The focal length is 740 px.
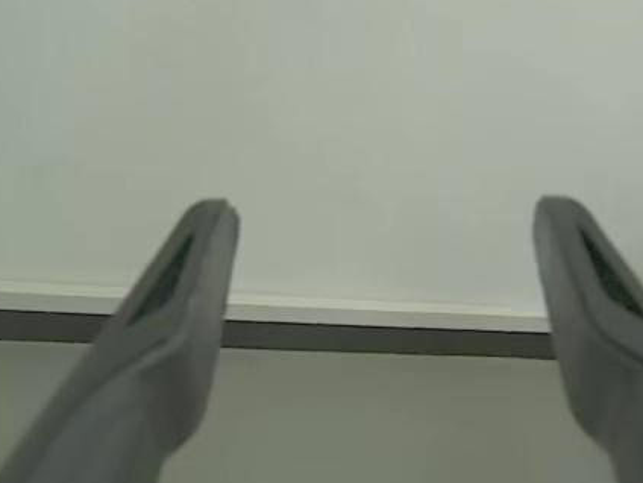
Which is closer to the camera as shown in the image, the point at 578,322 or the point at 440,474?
the point at 578,322

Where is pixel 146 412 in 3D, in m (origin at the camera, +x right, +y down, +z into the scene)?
(-0.018, 0.018, 0.081)

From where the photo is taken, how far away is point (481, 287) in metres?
0.80

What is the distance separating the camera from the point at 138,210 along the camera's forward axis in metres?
0.69

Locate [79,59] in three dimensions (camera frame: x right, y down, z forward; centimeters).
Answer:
(-19.6, -14.8, 60.1)

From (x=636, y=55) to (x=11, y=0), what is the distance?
542 mm

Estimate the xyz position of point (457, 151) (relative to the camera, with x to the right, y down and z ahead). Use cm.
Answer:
(13.1, -8.6, 69.6)

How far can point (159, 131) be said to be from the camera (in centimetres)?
64.8

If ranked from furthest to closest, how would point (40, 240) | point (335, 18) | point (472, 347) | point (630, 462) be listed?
1. point (472, 347)
2. point (40, 240)
3. point (335, 18)
4. point (630, 462)

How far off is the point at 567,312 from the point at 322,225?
2.098ft

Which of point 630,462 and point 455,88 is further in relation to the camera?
point 455,88

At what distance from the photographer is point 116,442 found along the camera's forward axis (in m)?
0.08

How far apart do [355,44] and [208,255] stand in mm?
554

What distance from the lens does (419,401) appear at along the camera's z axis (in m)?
0.80

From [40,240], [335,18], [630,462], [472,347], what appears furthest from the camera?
[472,347]

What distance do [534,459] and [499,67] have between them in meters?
0.40

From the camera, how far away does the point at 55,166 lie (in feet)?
2.15

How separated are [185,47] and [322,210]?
20.6 cm

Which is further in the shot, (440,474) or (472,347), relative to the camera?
(472,347)

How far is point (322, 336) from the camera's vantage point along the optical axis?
808mm

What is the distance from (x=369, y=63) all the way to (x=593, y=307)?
0.57 metres

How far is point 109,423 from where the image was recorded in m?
0.08

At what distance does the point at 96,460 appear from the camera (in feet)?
0.24
